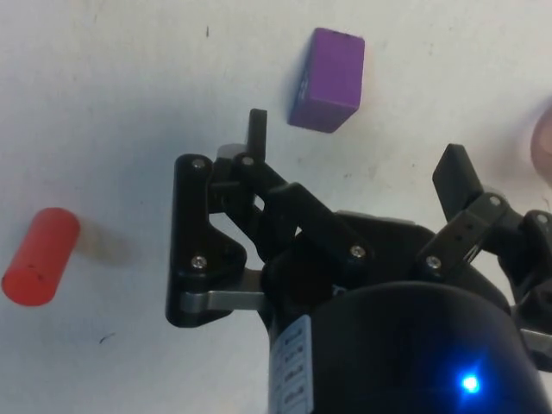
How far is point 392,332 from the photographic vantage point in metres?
0.110

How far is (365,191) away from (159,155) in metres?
0.134

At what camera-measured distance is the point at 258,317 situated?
40.5cm

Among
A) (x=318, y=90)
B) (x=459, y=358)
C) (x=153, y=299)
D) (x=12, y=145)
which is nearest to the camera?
(x=459, y=358)

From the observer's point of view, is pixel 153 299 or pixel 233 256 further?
pixel 153 299

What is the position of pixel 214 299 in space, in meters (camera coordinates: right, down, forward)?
(-0.018, 0.024, 0.148)

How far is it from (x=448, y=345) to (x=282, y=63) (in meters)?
0.219

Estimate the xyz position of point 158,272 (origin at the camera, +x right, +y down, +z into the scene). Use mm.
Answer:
(-84, 39, 370)

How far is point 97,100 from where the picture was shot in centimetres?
29.6

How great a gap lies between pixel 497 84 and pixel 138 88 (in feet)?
0.683

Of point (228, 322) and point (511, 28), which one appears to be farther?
point (228, 322)

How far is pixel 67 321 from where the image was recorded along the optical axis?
0.389m

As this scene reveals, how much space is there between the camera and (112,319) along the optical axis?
1.285ft

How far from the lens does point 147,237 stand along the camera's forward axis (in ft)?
1.155

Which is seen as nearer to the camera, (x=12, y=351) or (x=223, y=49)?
(x=223, y=49)

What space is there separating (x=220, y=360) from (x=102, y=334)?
95 millimetres

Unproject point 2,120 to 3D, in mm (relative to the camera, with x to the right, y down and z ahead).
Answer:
(-155, -54, 298)

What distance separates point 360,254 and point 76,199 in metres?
0.244

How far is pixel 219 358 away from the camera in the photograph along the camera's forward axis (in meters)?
0.427

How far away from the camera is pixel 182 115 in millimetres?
306

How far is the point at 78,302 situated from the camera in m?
0.379

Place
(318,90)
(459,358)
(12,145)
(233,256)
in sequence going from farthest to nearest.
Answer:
(12,145), (318,90), (233,256), (459,358)

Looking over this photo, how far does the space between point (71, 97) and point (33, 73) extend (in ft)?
0.072
